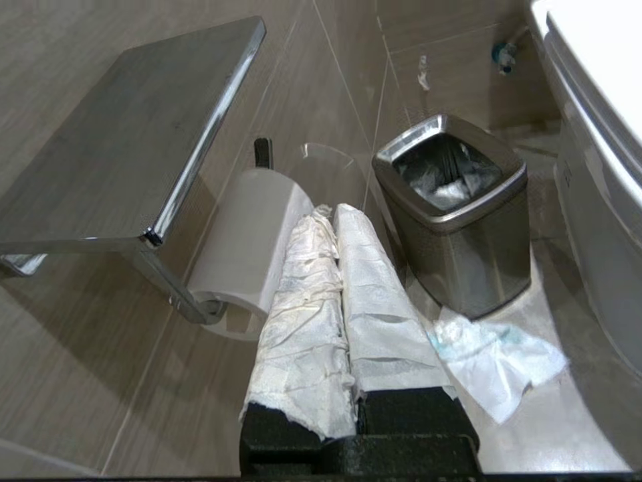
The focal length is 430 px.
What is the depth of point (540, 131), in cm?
107.6
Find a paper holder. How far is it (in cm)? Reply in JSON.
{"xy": [130, 148], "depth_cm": 20.4}
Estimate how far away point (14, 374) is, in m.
0.212
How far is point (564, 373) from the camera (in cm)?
71.4
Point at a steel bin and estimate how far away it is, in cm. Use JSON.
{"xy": [453, 221], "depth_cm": 64.7}
